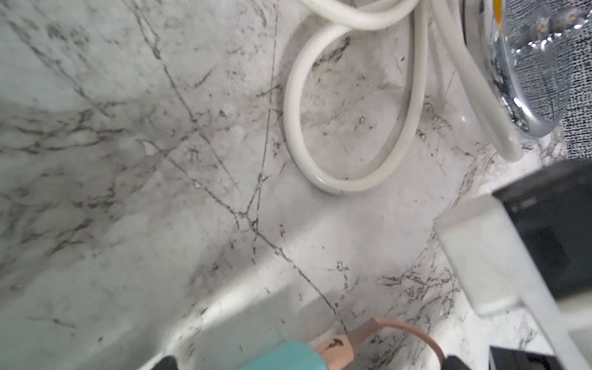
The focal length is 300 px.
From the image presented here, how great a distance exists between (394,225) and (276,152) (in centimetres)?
7.6

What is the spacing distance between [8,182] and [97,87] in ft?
0.101

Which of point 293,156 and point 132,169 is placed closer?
point 132,169

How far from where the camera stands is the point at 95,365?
8.4 cm

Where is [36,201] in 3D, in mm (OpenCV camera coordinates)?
(-67, 4, 79)

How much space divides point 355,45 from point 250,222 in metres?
0.089

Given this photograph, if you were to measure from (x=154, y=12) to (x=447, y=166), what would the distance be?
0.167 meters

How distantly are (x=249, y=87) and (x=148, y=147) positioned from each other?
1.57 inches

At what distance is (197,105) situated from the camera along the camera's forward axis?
4.00 inches

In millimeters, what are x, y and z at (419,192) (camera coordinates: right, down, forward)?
(69, 5, 168)

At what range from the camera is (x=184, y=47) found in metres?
0.099

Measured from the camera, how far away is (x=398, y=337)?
6.14 inches

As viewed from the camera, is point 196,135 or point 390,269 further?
point 390,269

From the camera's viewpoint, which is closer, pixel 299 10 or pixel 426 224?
pixel 299 10

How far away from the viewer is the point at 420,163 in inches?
6.63

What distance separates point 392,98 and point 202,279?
0.119m

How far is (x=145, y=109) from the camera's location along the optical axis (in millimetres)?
93

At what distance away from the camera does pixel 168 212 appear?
0.096m

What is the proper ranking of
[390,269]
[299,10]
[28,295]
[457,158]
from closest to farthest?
[28,295] < [299,10] < [390,269] < [457,158]

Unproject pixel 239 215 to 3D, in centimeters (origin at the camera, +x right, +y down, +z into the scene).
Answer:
(-2.0, 1.1, 10.9)

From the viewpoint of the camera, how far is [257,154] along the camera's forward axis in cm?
11.3

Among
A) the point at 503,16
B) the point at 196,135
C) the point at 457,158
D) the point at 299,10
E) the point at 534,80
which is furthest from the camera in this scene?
the point at 534,80

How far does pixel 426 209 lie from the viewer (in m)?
0.172
